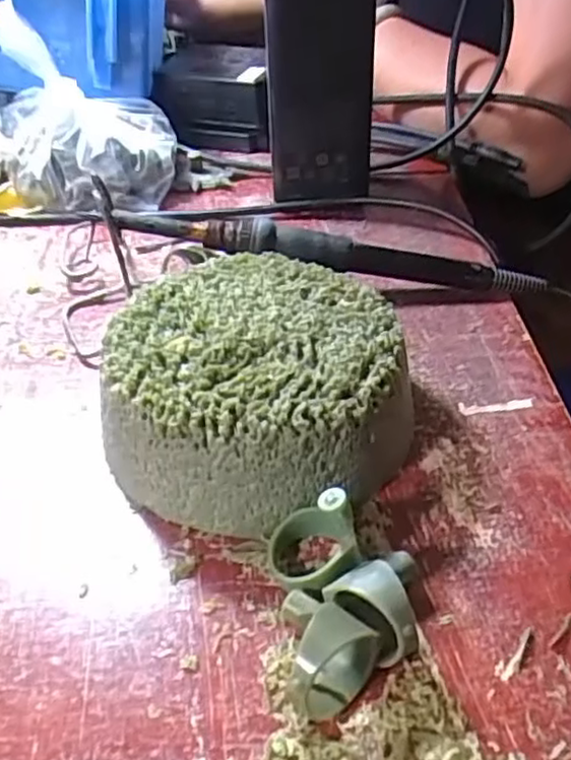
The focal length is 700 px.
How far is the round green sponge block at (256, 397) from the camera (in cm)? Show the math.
Opposite edges: (100, 395), (412, 395)
Physical span ≈ 11.0 cm
Apparent span = 412 − 100 = 312 px
Distance from the camera = focal length × physical span ÷ apparent span = 700 × 11.0 ÷ 312 = 24.7 cm
